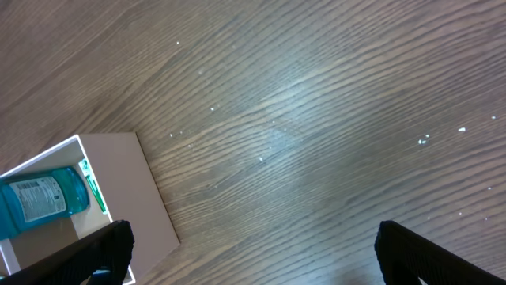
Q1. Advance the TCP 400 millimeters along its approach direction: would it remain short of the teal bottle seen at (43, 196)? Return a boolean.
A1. false

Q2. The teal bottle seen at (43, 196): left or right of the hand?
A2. That's left.

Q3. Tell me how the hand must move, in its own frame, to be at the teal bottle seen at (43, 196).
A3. Go 296 millimeters to the left, 150 millimeters down and 221 millimeters forward.

